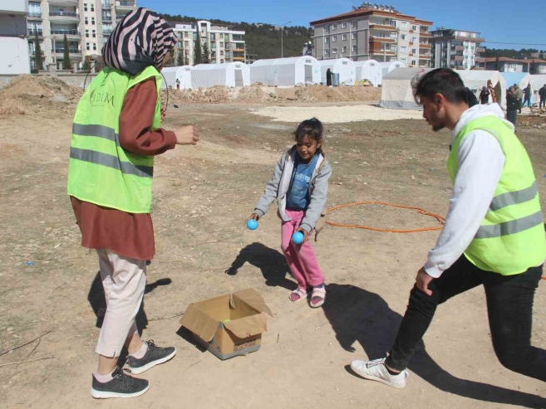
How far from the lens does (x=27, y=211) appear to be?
6340 mm

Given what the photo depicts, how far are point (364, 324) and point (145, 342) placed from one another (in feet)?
5.36

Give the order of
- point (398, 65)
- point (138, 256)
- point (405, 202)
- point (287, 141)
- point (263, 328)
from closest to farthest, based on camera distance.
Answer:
point (138, 256)
point (263, 328)
point (405, 202)
point (287, 141)
point (398, 65)

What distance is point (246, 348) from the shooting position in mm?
3485

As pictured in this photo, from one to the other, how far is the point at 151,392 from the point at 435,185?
7.20 m

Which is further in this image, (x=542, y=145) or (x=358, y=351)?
(x=542, y=145)

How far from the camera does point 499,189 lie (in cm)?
252

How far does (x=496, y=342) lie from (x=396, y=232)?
11.3 ft

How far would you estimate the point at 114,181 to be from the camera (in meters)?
2.73

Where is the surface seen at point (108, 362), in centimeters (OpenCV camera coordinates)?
(-93, 89, 295)

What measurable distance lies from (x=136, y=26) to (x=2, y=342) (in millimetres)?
2317

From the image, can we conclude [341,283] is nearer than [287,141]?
Yes

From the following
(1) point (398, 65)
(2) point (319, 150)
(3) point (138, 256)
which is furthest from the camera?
(1) point (398, 65)

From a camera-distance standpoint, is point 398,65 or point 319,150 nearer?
point 319,150

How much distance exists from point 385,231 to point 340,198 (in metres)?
1.68

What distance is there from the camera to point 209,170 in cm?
939

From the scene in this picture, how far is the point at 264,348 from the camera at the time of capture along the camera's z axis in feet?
11.8

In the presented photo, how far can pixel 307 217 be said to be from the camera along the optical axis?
4.08 metres

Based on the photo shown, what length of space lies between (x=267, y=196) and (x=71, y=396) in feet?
6.81

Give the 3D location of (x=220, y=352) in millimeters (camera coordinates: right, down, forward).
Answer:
(-340, 960, 3388)

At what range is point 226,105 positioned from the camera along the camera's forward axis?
106ft

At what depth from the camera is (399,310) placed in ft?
13.9

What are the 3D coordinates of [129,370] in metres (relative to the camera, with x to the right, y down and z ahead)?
(-0.89, 1.03, 3.23)
